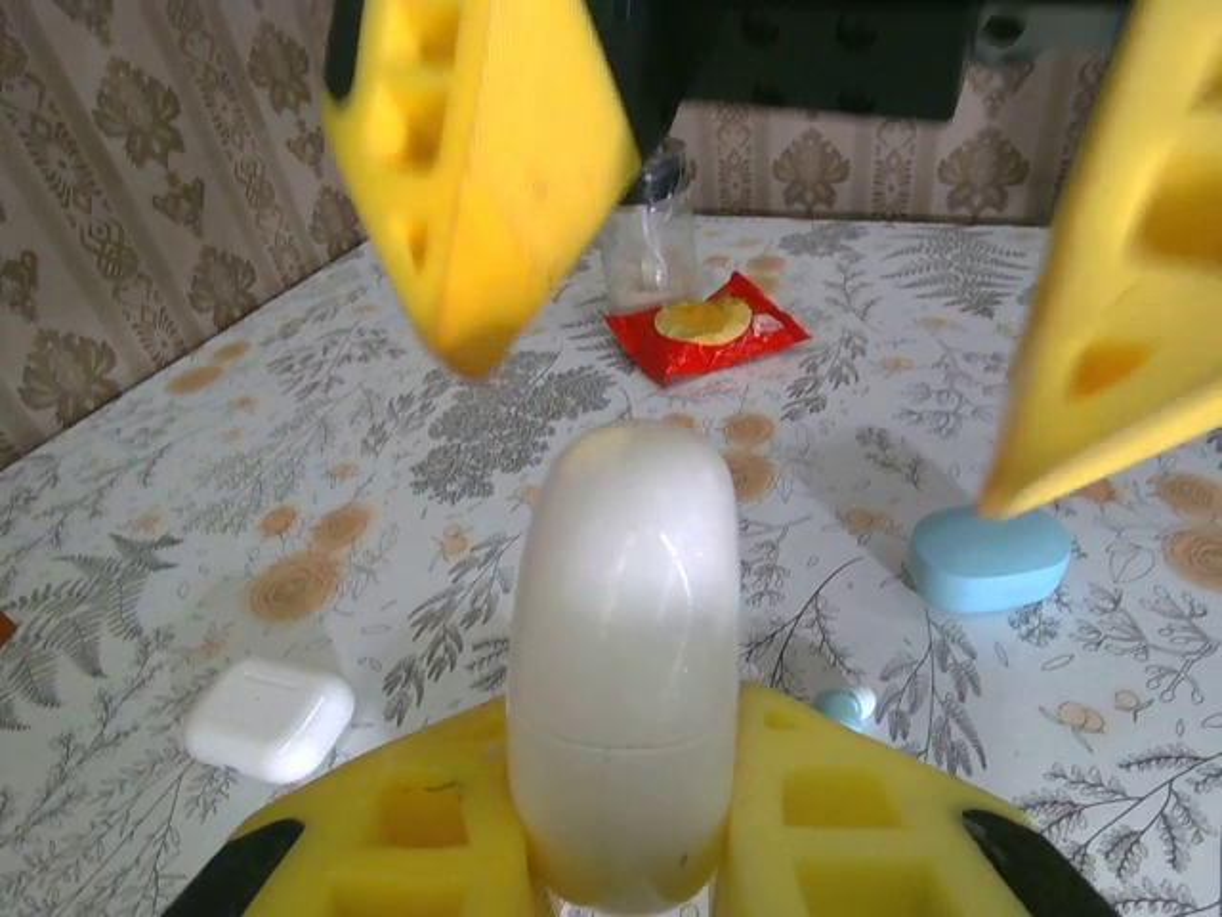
If you covered the left half of this photo with your hand, would most of the white square case located at [270, 717] still be visible?
A: no
B: yes
A
Were the closed blue case located at [988, 554] exchanged with an item placed at the very middle of the picture, in which direction, left or right, would the closed blue case located at [988, 554] be carried?
A: right
B: left
B
